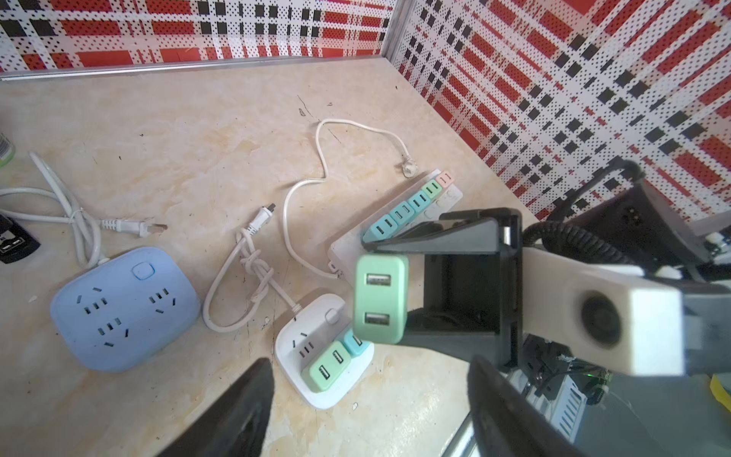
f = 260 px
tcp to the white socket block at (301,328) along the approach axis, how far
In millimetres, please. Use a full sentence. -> The gripper's remaining advance to be level with the white socket block at (301,328) is 156 mm.
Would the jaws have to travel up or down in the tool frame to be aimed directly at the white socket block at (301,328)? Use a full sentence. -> In the end effector's frame, the vertical direction toward the white socket block at (301,328) is down.
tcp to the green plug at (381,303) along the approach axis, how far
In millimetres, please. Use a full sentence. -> The gripper's remaining advance to be level with the green plug at (381,303) is 35 mm.
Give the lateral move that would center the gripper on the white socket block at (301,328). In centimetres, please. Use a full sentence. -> Relative to the jaws, the side-to-side position of the white socket block at (301,328) is 7.8 cm to the left.
